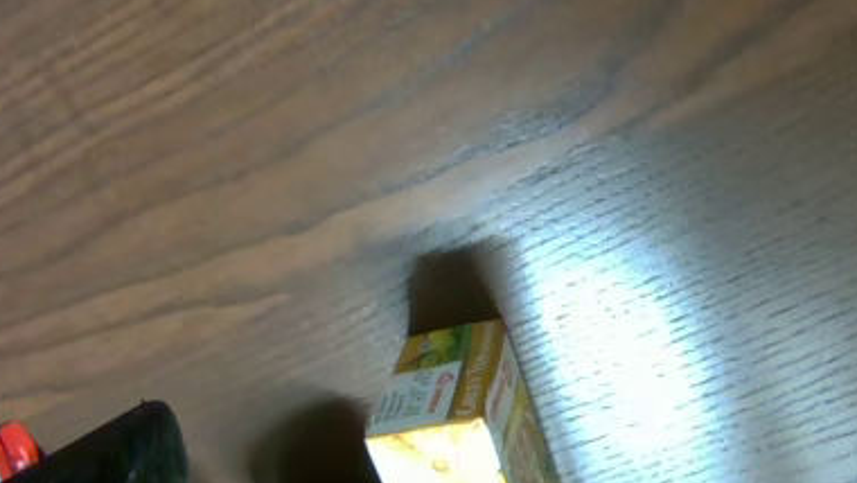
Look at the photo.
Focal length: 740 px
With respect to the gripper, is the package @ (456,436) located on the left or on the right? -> Left
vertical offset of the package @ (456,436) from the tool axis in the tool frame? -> 8.5 cm down
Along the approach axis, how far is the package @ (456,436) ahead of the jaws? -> Around 9.3 cm
